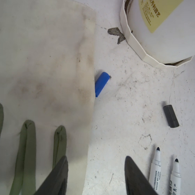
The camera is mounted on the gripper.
Q1. what depth is the loose blue cap at (101, 84) at
[mm] Use a full sentence.
A1. Measured from the camera, the loose blue cap at (101, 84) is 164mm away.

Q2. distance from camera to the soiled cream glove at (33, 66)? [mm] Use a full sentence.
A2. The soiled cream glove at (33, 66) sits 140mm from the camera.

Q3. I'm trying to tell which is farther from the camera, the point at (115, 190) or the loose black cap at (171, 116). Use a full sentence.
A3. Of the point at (115, 190) and the loose black cap at (171, 116), the more remote from the camera is the loose black cap at (171, 116).

Q4. distance from camera to the point at (62, 4)? [mm] Use a full sentence.
A4. The distance from the camera to the point at (62, 4) is 166mm.

Q5. Depth reading at the point at (9, 137)? [mm] Use a full sentence.
A5. The photo places the point at (9, 137) at a depth of 122mm.

